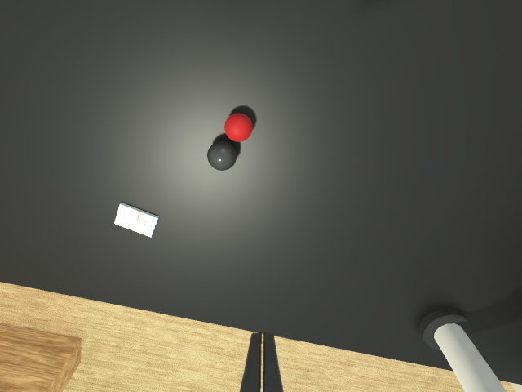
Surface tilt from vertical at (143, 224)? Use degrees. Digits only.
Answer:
90
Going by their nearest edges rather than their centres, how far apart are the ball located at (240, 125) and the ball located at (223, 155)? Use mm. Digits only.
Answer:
7
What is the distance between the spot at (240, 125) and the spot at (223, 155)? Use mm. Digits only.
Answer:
48
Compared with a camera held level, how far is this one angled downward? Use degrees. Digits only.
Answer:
67
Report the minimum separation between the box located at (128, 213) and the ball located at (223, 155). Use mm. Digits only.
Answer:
138
